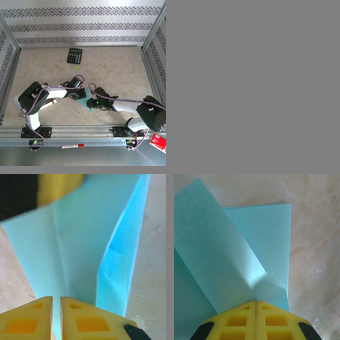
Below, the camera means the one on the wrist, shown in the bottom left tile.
How far does the arm still need to advance before the fingertips are even with the paper plane at 93,214? I need it in meters.
Answer: 0.023 m in the pointing direction.
I'd like to know the vertical offset, gripper frame, from my fingers' line to the paper plane at 93,214. I need it in meters.
Answer: 0.040 m up.
What's the left-right separation from the fingertips to the paper plane at 93,214? I need it in meters.
Answer: Looks like 0.019 m to the right.
